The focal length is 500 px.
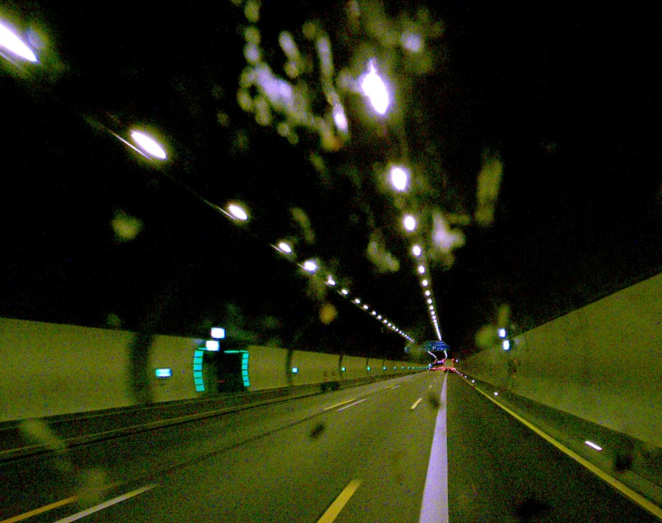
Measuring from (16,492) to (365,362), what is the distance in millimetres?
73249

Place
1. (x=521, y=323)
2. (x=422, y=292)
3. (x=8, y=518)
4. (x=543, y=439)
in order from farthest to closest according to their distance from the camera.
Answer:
1. (x=422, y=292)
2. (x=521, y=323)
3. (x=543, y=439)
4. (x=8, y=518)

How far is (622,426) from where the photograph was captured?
886 centimetres

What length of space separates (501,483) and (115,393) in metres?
18.5

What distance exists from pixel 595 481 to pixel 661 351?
366 cm

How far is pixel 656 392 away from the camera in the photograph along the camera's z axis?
25.7ft

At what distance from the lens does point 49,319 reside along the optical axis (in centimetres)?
1831

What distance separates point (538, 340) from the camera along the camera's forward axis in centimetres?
1906

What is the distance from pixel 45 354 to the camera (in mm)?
18210

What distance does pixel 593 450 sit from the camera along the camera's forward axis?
7290mm

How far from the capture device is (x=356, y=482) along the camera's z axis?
627 cm

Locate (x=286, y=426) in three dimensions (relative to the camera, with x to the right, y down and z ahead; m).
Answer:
(-1.11, 4.23, 13.11)

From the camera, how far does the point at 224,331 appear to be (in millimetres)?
29778

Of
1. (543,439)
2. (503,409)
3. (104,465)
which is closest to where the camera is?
(104,465)

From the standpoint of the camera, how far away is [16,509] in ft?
19.4

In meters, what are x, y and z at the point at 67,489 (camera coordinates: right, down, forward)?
(-3.25, 2.87, 6.74)

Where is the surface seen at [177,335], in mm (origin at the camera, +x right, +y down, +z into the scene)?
(-6953, 3576, 25511)

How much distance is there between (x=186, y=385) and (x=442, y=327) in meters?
51.8

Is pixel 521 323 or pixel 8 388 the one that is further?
pixel 521 323

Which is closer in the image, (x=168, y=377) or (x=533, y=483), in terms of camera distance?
(x=533, y=483)

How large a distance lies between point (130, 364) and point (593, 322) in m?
18.4

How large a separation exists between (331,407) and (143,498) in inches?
533

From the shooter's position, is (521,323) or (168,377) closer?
(521,323)
